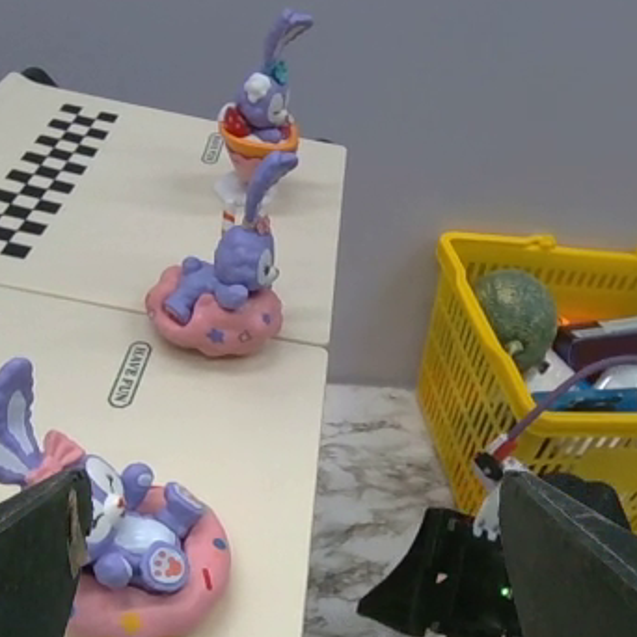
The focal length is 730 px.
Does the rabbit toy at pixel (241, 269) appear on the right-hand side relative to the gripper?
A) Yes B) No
B) No
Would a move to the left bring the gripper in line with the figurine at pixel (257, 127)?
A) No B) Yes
B) Yes
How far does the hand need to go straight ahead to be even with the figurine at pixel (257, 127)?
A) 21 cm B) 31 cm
B) 31 cm
